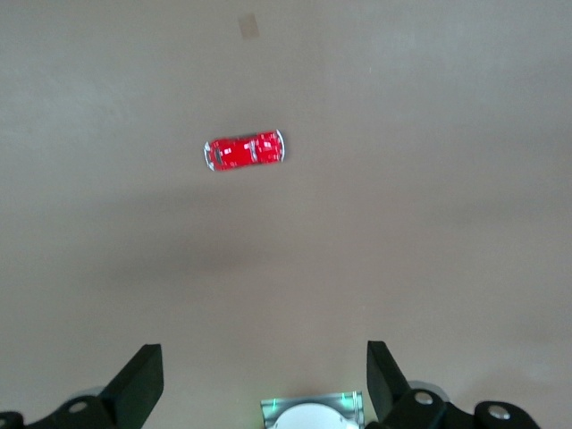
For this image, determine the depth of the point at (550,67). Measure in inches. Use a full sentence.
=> From the look of it, the point at (550,67) is 18.6 inches from the camera.
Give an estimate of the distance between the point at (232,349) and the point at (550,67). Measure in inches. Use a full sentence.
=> From the point at (232,349) to the point at (550,67) it is 25.9 inches.
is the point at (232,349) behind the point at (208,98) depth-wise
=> Yes.
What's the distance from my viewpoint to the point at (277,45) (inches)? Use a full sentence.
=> The camera is separated from the point at (277,45) by 18.6 inches.
